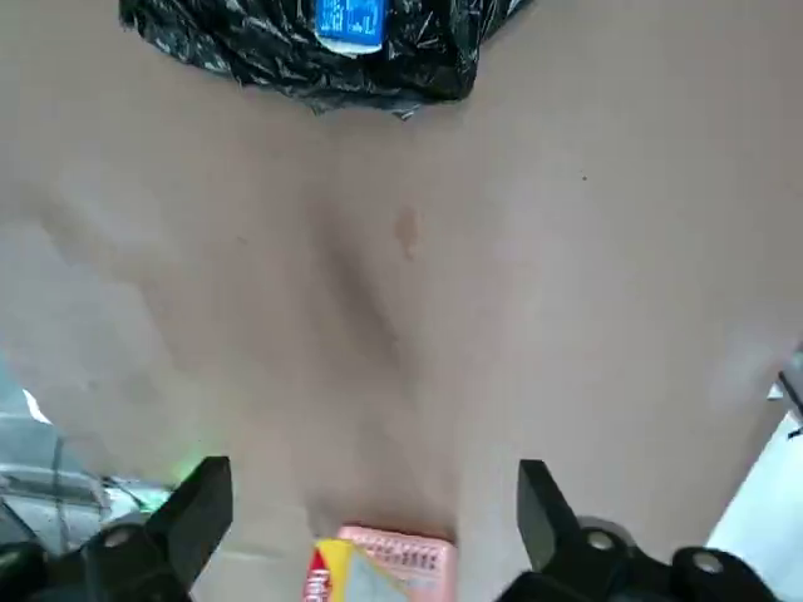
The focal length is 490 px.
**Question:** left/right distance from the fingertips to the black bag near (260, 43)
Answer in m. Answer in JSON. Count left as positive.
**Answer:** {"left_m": 0.127}

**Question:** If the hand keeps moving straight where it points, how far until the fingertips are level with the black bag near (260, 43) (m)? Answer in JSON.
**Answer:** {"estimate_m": 0.313}

